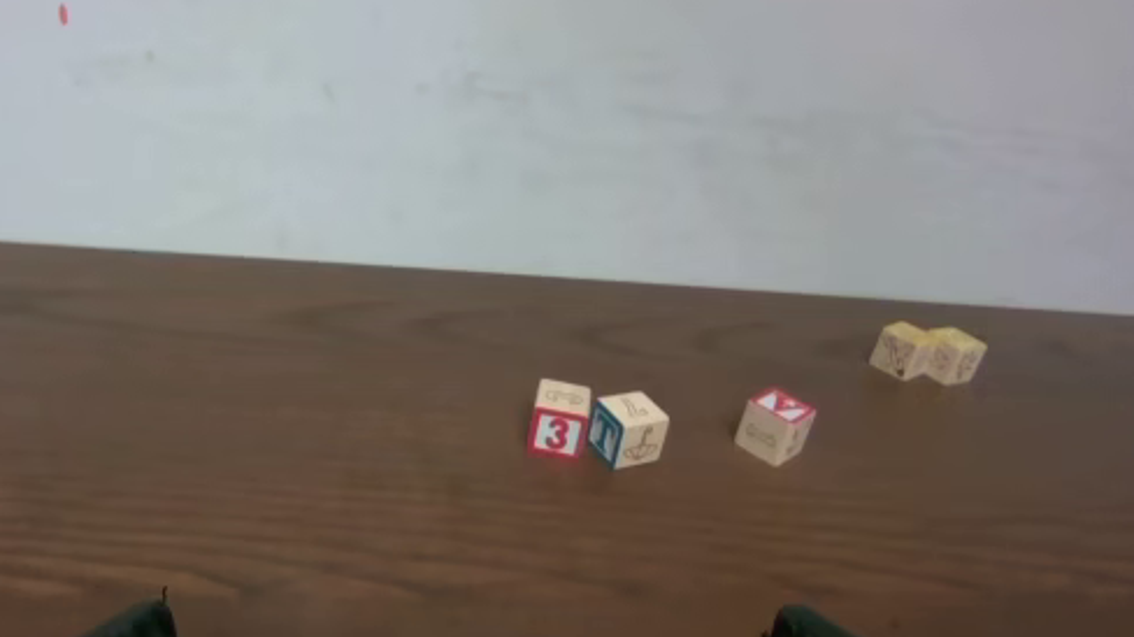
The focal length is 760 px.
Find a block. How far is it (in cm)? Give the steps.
Pixel: (774, 428)
Edges: (758, 457), (791, 395)
Apparent span = √((791 - 758)² + (457 - 395)²) = 70 px
Actual span ≈ 4.0 cm
Depth = focal length · actual span / apparent span = 760 · 4.0 / 70 = 43.4 cm
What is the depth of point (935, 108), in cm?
58.6
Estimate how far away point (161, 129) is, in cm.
53.7
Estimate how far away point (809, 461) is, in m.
0.442
